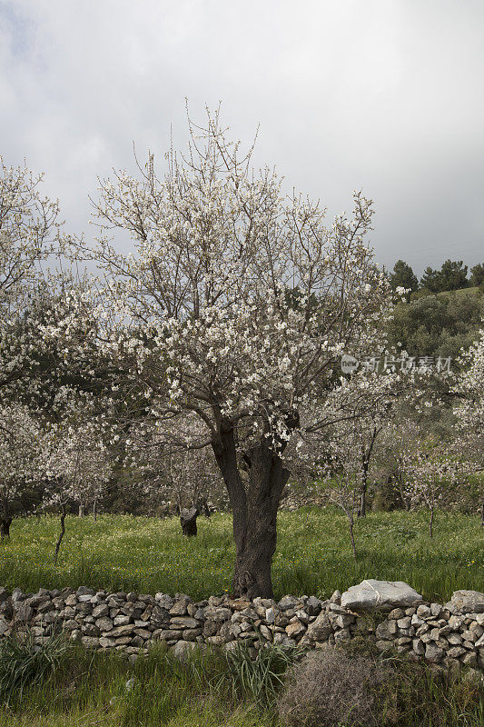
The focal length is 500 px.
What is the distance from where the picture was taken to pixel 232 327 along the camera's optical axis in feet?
25.5

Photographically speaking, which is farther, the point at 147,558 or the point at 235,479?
the point at 147,558

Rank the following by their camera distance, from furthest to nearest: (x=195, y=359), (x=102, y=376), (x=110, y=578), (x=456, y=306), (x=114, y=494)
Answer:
1. (x=456, y=306)
2. (x=114, y=494)
3. (x=102, y=376)
4. (x=110, y=578)
5. (x=195, y=359)

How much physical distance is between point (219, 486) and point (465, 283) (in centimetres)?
6653

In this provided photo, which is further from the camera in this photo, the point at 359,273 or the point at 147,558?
the point at 147,558

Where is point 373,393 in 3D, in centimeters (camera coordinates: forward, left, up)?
(971, -257, -59)

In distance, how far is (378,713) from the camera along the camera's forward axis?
6043 millimetres

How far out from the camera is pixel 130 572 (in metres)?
11.0

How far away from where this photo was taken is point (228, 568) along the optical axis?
37.8 feet

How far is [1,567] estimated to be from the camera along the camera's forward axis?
1086 cm

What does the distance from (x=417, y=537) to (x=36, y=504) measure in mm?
21297

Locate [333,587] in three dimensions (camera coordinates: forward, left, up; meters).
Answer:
(8.92, -1.65, -4.01)

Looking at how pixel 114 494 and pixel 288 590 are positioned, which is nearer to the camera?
pixel 288 590

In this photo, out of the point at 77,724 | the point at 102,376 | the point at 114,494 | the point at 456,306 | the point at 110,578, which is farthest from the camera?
the point at 456,306

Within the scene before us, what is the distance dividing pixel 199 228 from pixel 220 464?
4.42 metres

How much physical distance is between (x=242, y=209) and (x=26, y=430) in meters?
13.9

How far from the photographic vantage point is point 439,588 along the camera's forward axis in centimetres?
845

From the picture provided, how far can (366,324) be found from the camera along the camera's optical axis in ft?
30.7

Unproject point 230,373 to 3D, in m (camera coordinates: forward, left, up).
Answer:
(8.40, 0.20, -0.18)

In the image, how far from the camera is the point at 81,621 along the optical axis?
837 cm

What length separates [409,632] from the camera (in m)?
7.20

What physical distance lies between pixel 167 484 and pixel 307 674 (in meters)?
16.0

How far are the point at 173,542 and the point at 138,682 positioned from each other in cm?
893
